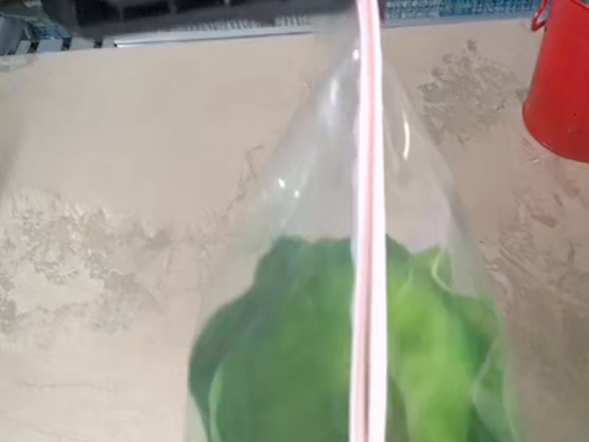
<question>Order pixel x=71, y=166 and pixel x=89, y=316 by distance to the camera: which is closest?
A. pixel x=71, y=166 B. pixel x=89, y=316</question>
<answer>B</answer>
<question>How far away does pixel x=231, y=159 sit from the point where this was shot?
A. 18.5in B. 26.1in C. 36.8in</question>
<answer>A</answer>
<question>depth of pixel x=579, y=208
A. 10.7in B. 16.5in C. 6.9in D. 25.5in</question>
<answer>B</answer>
